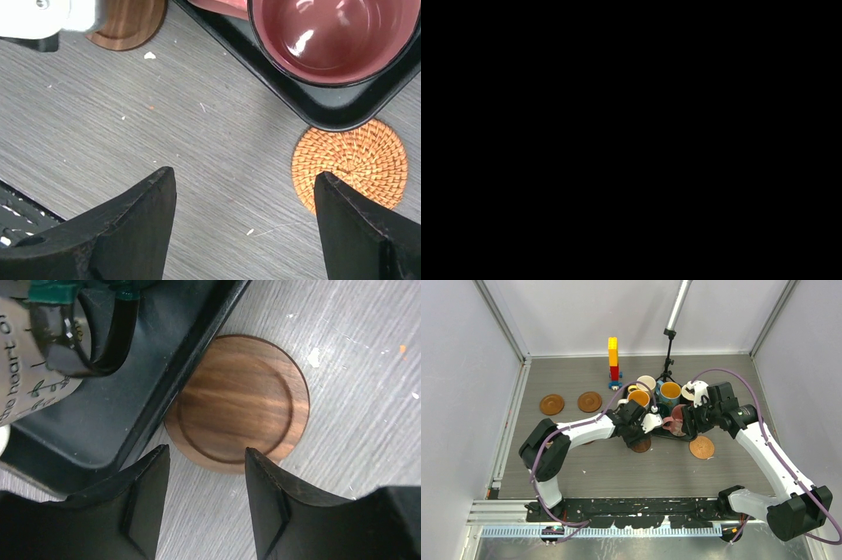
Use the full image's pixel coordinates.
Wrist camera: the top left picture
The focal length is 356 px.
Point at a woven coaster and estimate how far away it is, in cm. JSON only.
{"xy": [350, 165], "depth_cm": 30.2}
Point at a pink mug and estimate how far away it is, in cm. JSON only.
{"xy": [338, 2], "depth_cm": 27.8}
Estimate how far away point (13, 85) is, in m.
0.338
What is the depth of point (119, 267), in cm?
8.7
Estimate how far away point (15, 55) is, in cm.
33.2
